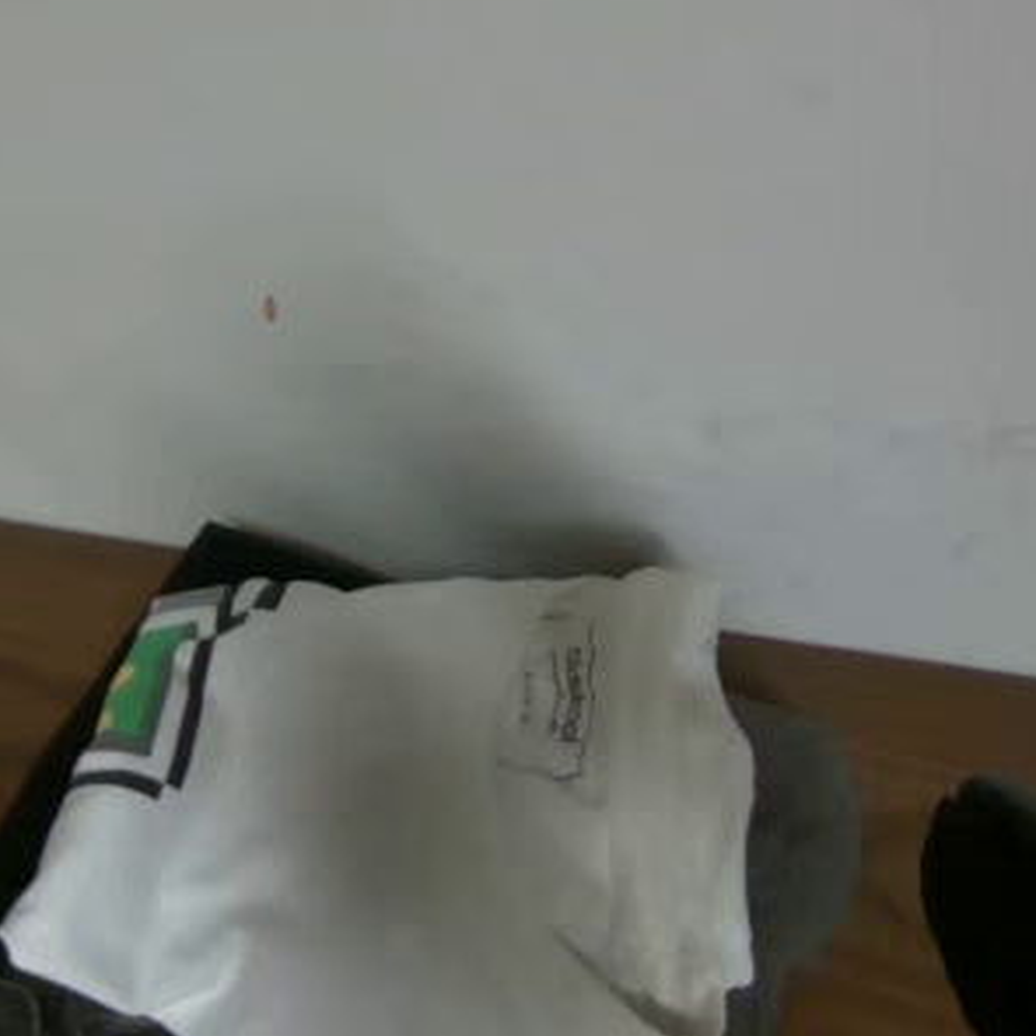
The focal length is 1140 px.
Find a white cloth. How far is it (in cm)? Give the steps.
Pixel: (421, 873)
Opposite edges: (61, 817), (747, 817)
Size in the image = 747 − 61 = 686 px
Actual size ≈ 21.3 cm
Distance from the camera = focal length × actual size ÷ size in the image = 1140 × 21.3 ÷ 686 = 35.4 cm
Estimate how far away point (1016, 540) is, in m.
0.46
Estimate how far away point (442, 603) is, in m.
0.41
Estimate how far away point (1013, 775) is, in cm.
49.1
